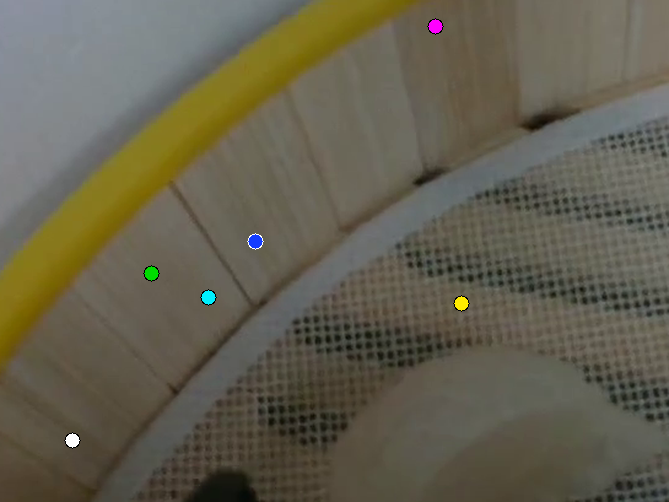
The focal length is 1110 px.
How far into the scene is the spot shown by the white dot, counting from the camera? ~0.146 m
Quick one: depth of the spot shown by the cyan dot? ~0.155 m
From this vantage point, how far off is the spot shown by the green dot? ~0.145 m
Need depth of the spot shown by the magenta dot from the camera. ~0.150 m
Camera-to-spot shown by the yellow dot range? ~0.166 m
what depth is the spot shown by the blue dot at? ~0.156 m
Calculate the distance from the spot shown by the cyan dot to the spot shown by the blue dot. ~0.010 m
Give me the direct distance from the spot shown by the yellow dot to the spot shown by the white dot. ~0.059 m
